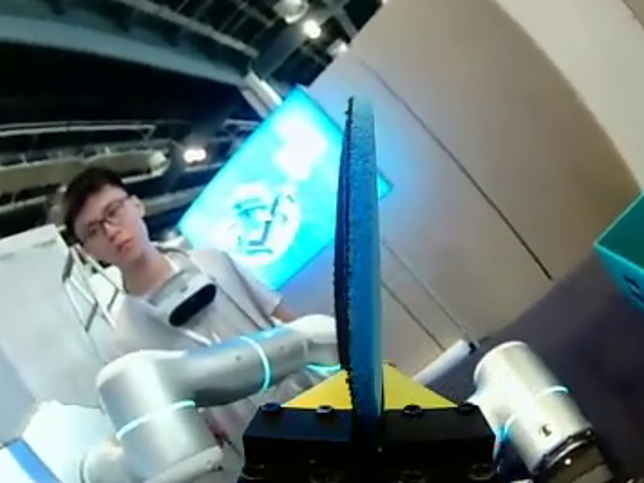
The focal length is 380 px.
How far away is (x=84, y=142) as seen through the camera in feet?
18.928

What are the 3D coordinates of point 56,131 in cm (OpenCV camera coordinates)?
(-429.7, -166.8, 482.7)

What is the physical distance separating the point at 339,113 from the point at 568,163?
1.178 meters

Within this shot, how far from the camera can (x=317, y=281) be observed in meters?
2.097

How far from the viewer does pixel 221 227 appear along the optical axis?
1.942 m

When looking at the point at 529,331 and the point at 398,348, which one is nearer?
the point at 529,331

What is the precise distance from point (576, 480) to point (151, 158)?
7.710 m

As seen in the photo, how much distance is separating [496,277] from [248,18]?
23.393ft

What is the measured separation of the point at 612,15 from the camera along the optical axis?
3.944ft

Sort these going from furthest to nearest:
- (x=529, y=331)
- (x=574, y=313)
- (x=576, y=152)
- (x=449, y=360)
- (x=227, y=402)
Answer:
(x=449, y=360) > (x=576, y=152) > (x=529, y=331) > (x=574, y=313) > (x=227, y=402)

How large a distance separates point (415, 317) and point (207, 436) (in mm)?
1895

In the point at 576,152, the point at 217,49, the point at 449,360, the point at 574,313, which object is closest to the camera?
the point at 574,313

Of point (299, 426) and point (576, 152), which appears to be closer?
point (299, 426)

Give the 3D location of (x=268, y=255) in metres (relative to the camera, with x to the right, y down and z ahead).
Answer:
(-0.271, 0.074, 1.922)

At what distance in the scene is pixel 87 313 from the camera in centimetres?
190.0

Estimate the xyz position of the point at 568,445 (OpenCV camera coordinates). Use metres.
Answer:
(0.268, 0.237, 0.318)

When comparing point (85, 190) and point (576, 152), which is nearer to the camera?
point (85, 190)

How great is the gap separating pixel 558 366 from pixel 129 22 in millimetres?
6954

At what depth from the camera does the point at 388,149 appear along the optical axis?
1857mm

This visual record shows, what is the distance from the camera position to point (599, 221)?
4.834 ft

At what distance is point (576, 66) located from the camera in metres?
1.219

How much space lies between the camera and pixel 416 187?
1876mm

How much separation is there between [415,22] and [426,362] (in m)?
1.945
